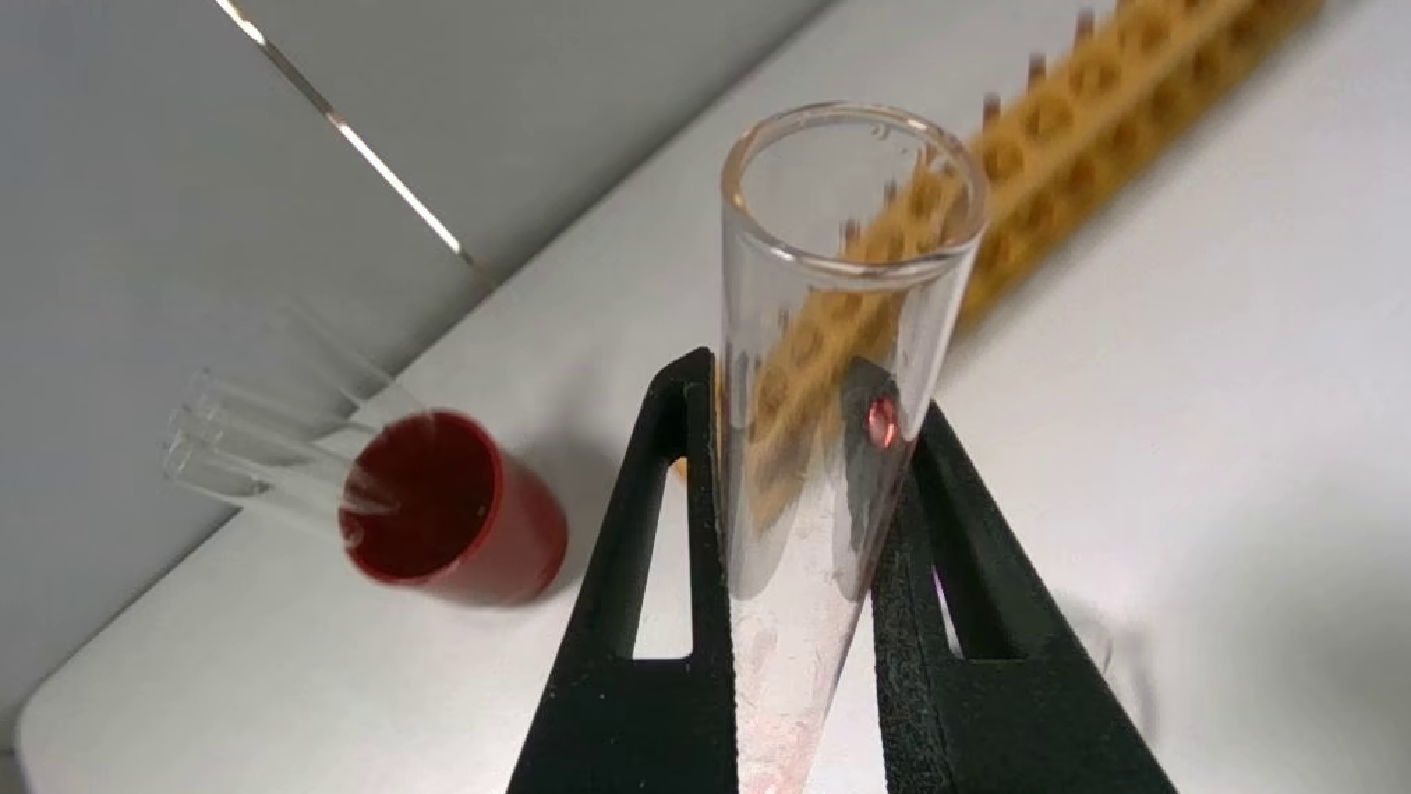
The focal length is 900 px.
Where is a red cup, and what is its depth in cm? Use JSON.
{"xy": [463, 561], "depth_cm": 38.3}
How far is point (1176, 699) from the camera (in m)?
0.371
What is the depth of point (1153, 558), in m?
0.393
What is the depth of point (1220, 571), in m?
0.385
